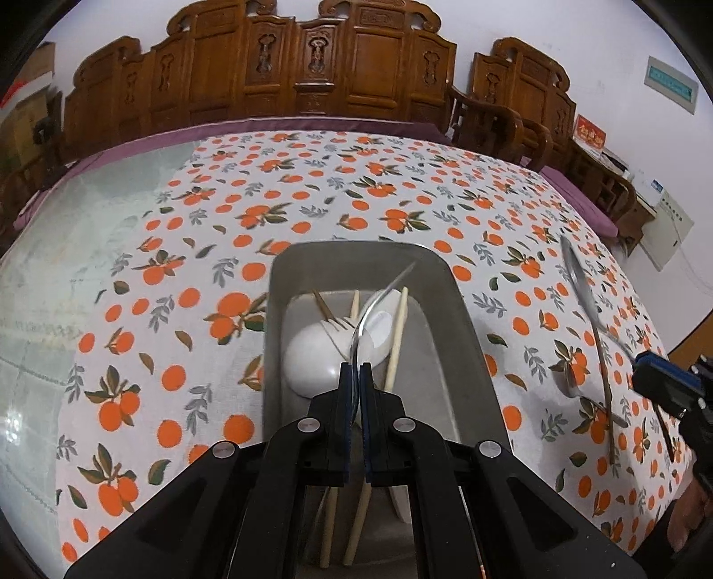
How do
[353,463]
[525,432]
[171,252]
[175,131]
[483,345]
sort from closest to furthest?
[353,463]
[525,432]
[483,345]
[171,252]
[175,131]

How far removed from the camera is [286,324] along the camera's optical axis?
0.658 feet

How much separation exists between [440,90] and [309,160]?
97.4 cm

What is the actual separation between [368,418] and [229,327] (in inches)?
5.93

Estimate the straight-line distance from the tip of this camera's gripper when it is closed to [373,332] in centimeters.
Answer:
5.4

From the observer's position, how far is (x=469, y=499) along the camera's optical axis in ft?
0.20

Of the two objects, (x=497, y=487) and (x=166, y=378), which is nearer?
(x=497, y=487)

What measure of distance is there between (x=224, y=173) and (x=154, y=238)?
156 millimetres

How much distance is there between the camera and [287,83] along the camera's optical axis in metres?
0.83

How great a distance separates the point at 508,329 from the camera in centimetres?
22.7

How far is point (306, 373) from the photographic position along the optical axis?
16.0 cm

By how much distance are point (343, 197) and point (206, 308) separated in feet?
0.69

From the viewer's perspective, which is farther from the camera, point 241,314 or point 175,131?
point 175,131

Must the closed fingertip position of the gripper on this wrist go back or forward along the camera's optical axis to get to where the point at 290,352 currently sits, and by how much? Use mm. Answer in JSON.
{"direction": "forward", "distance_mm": 39}

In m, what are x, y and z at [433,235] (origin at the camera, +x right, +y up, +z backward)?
(0.089, 0.077, -0.298)

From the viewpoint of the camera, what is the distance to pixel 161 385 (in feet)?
0.52

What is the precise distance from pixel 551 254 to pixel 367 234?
0.28m

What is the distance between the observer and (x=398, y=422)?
0.263 ft

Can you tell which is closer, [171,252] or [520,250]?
[171,252]

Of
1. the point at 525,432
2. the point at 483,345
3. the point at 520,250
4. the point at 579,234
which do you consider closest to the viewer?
the point at 525,432

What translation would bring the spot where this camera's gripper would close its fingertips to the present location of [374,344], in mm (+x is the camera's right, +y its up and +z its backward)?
(12, 8, -46)

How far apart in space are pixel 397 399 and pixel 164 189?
42.7 cm

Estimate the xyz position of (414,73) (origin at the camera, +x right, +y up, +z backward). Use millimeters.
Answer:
(248, 981, -843)

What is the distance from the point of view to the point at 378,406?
0.09 metres

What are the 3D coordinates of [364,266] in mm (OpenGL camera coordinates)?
(6, 28, -205)

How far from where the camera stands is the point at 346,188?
13.29 inches

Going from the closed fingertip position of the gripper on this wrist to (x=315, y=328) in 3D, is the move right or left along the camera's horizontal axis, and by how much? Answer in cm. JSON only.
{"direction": "left", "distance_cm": 2.6}
